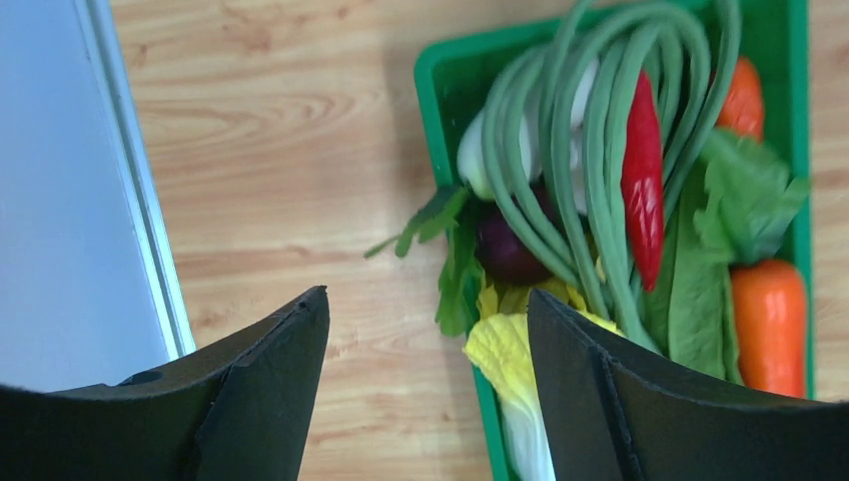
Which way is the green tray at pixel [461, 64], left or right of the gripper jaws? right
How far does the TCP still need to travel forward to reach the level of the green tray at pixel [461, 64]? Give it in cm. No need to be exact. 19 centimeters
